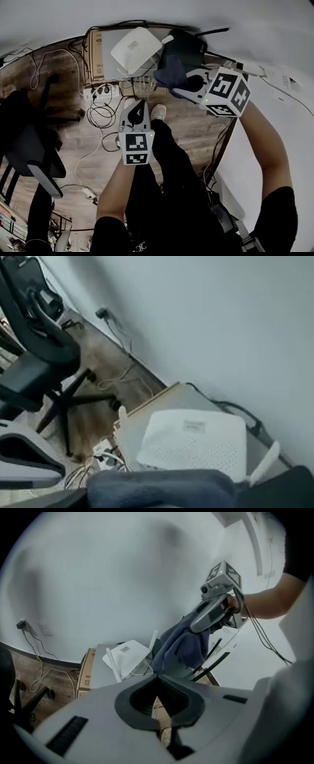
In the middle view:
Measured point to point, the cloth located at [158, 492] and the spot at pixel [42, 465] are 5.9 inches apart.
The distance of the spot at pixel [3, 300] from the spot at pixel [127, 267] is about 16.4 inches.
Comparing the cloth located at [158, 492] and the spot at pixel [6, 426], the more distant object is the spot at pixel [6, 426].
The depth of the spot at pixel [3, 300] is 16.1 inches.
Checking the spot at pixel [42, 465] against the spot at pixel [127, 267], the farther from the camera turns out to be the spot at pixel [127, 267].
